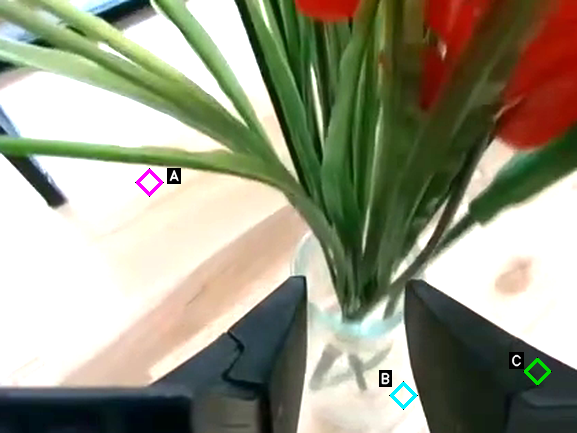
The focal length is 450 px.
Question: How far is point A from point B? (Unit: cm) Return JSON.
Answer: {"estimate_cm": 25.0}

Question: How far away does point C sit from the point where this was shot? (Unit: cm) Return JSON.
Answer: {"estimate_cm": 6.1}

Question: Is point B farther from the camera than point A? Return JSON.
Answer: {"estimate": false}

